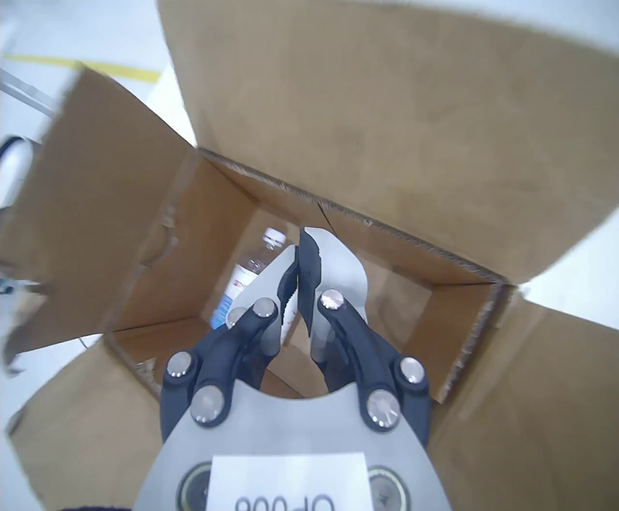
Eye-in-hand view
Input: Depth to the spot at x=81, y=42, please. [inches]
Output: ~68.6 in
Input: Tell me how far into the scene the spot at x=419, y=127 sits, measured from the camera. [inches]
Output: ~4.4 in
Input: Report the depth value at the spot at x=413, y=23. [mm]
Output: ~86 mm
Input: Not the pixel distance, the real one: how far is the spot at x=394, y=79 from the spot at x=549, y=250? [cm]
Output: ~12.2 cm
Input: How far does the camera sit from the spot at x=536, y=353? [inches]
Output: ~4.6 in
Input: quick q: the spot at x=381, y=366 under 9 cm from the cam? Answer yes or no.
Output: Yes
